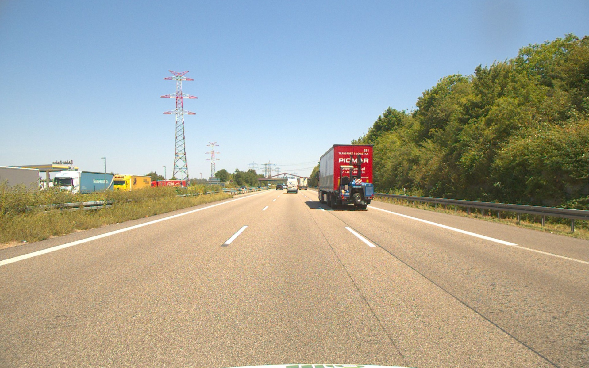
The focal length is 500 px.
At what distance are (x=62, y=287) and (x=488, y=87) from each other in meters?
35.4

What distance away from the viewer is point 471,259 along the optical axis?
10407mm

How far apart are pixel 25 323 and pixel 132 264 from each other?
4106mm

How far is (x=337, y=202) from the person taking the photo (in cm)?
3252

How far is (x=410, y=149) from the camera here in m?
56.8

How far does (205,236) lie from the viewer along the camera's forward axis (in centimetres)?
1450

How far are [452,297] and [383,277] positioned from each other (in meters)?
1.46

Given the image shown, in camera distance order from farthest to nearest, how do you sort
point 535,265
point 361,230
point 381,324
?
point 361,230, point 535,265, point 381,324

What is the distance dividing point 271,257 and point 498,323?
5.70 metres

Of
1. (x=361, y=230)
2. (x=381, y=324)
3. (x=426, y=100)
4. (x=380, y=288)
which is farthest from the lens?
(x=426, y=100)

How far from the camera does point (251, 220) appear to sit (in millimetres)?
20710

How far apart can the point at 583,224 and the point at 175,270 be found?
1585cm

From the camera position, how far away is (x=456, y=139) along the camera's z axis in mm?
41153

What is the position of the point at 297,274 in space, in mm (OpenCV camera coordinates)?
(-28, 1516, 8463)

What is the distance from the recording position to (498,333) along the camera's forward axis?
5100 millimetres

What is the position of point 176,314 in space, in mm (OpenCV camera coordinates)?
(-1457, 1502, 5863)

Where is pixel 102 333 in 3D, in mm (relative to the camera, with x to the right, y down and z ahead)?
(-2001, 1486, 5050)

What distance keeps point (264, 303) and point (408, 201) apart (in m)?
35.9

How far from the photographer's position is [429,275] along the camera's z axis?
8.46 meters

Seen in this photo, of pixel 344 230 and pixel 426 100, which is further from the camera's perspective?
pixel 426 100

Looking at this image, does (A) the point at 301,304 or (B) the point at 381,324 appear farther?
(A) the point at 301,304

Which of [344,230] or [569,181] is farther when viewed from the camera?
[569,181]

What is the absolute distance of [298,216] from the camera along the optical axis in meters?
24.0
